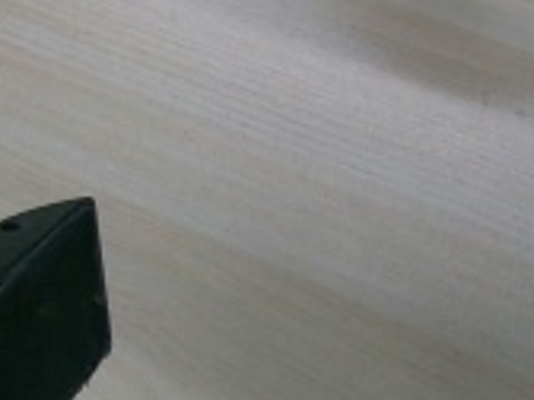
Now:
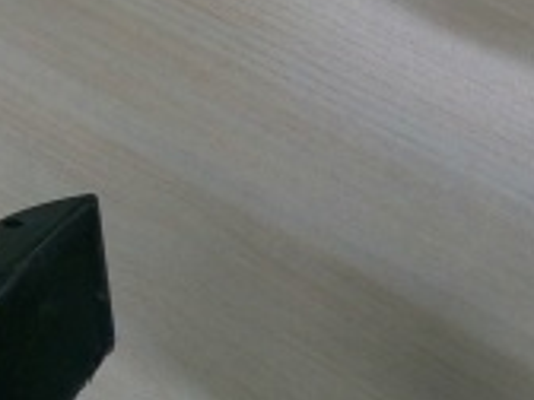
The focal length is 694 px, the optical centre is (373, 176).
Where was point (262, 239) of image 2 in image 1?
[243, 269]
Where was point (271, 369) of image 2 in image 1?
[257, 382]
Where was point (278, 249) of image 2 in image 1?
[257, 276]
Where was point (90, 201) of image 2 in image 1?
on the gripper
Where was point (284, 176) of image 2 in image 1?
[259, 212]
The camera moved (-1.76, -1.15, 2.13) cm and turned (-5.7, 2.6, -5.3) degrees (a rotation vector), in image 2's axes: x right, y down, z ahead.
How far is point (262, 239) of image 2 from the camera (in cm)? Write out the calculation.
In image 1: (243, 269)
Lens distortion: small
Corrected for the turn = (243, 269) rotated by (5.7, -2.6, 5.3) degrees = (206, 186)
Shift in x = 206 - 262 = -56 px
Pixels from centre = 206 - 373 = -167 px
Depth = (focal length * move right - pixels from centre * move ahead) / shift = (694 * (-1.76) - (-167) * 2.13) / (-56) = (-1221.44 - (-355.71)) / (-56) = -865.73 / (-56) = 15.5 cm
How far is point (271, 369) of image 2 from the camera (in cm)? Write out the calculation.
In image 1: (257, 382)
Lens distortion: small
Corrected for the turn = (257, 382) rotated by (5.7, -2.6, 5.3) degrees = (212, 298)
Shift in y = 298 - 369 = -71 px
Pixels from centre = 298 - 176 = 122 px
Depth = (focal length * move down - pixels from centre * move ahead) / shift = (694 * (-1.15) - 122 * 2.13) / (-71) = (-798.1 - 259.86) / (-71) = -1057.96 / (-71) = 14.9 cm
